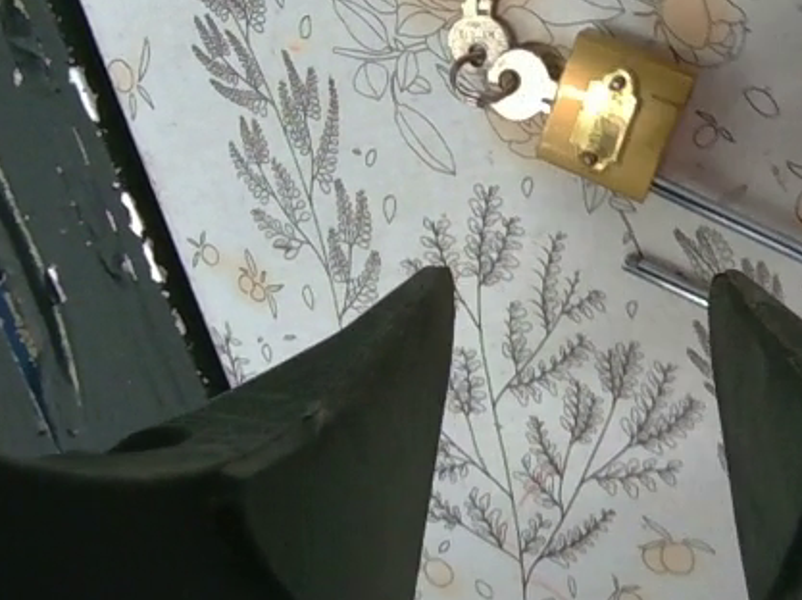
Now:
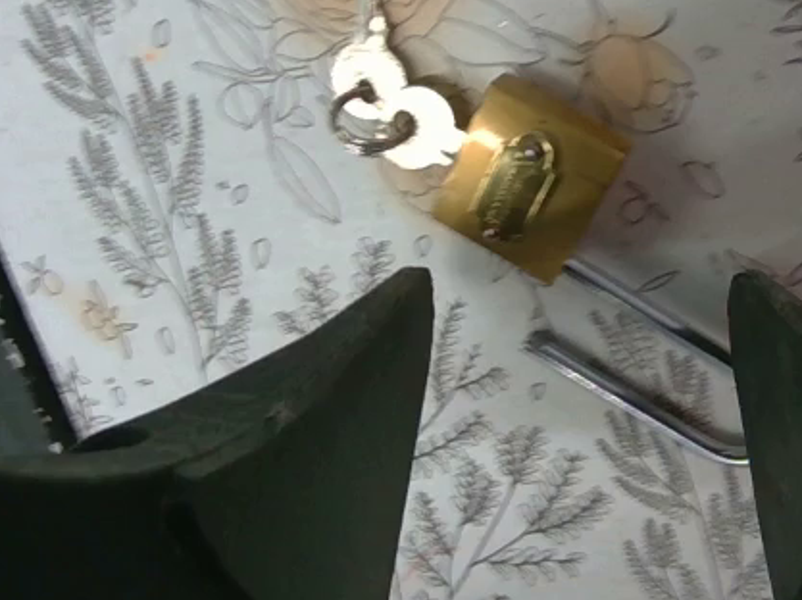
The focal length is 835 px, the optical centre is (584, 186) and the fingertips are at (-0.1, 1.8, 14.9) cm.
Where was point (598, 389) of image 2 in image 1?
[691, 297]
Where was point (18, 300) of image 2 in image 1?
[185, 273]
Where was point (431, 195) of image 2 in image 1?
[533, 141]
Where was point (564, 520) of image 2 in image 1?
[661, 430]
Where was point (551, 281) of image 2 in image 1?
[640, 205]
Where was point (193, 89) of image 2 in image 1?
[330, 71]
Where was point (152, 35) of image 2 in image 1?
[298, 29]
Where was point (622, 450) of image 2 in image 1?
[708, 357]
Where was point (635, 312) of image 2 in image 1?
[713, 225]
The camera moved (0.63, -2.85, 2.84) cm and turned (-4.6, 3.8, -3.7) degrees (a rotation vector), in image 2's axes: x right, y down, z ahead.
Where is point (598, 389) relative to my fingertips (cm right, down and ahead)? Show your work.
Same point in image 1: (691, 297)
Lens distortion: small
With the camera's turn undone = (691, 297) rotated by (4.6, -3.8, 3.7) degrees = (629, 234)
Shift in y = 234 - 389 = -155 px
Pixels from centre = 234 - 186 = 48 px
Depth = (focal length · move down - pixels from centre · move ahead) / shift = (835 · (-2.85) - 48 · 2.84) / (-155) = (-2379.75 - 136.32) / (-155) = -2516.07 / (-155) = 16.2 cm
Right of the camera = (x - centre x) · depth / focal length = (598 - 584) · 16.2 / 835 = 0.3 cm
Down from the camera = (y - centre y) · depth / focal length = (389 - 186) · 16.2 / 835 = 3.9 cm
From the fingertips = (right, down, depth) - fingertips = (0.3, 3.9, 16.2) - (-0.1, 1.8, 14.9) = (0.4, 2.1, 1.3) cm
Between the fingers? no
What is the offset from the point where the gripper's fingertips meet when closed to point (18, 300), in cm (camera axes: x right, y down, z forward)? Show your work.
Same point in image 1: (185, 273)
Lens distortion: small
With the camera's turn undone = (185, 273) rotated by (4.6, -3.8, 3.7) degrees = (114, 179)
Shift in y = 179 - 300 = -121 px
Pixels from centre = 179 - 186 = -7 px
Depth = (focal length · move down - pixels from centre · move ahead) / shift = (835 · (-2.85) - (-7) · 2.84) / (-121) = (-2379.75 - (-19.88)) / (-121) = -2359.87 / (-121) = 19.5 cm
Right of the camera ≈ -13.4 cm
Down from the camera ≈ 2.7 cm
From the fingertips = (right, down, depth) - fingertips = (-13.4, 2.7, 19.5) - (-0.1, 1.8, 14.9) = (-13.3, 0.9, 4.6) cm
Between the fingers? no
